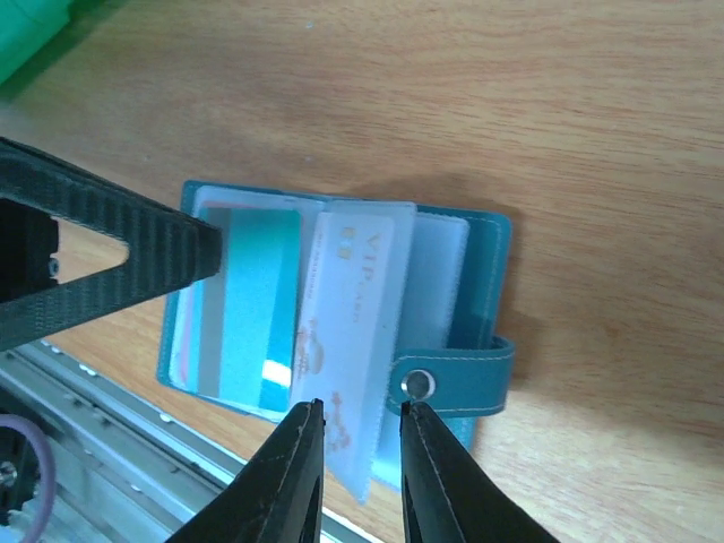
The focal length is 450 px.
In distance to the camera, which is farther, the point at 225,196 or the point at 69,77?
the point at 69,77

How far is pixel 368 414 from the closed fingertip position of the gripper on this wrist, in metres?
0.048

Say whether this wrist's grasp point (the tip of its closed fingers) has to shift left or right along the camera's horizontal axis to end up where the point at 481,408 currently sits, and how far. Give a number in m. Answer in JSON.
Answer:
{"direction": "right", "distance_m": 0.038}

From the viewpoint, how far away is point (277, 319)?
18.6 cm

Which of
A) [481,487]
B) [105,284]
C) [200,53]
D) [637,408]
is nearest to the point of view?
[481,487]

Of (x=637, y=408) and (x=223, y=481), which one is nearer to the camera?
(x=637, y=408)

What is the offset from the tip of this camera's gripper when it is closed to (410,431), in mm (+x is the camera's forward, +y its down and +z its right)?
(-13, -3, 9)

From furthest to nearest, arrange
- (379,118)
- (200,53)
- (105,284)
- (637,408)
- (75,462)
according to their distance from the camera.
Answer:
(75,462)
(200,53)
(379,118)
(637,408)
(105,284)

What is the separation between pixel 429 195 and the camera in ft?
0.564

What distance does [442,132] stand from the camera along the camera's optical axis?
0.559ft

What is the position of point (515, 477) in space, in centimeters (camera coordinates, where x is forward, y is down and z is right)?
(15.6, 7.4, 5.5)

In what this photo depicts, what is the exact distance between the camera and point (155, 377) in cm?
23.4

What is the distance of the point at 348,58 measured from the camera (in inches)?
7.44

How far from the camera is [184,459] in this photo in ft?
0.809

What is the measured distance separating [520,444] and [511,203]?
85 millimetres

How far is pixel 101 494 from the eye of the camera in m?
0.250

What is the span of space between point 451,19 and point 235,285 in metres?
0.139

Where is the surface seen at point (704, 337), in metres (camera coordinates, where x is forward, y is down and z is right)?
(0.133, 0.021, 0.105)

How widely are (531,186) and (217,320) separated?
141mm

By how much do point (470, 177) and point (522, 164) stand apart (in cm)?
1.9

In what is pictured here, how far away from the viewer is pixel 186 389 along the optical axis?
8.09 inches

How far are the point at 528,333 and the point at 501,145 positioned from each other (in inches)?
2.67

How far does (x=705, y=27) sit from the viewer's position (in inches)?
5.33

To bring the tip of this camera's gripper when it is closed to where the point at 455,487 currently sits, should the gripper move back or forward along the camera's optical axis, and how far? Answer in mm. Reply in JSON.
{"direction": "back", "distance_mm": 37}

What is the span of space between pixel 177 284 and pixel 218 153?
0.429 ft

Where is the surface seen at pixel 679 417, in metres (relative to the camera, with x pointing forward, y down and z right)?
(0.135, 0.046, 0.099)

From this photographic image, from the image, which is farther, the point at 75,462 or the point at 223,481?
the point at 75,462
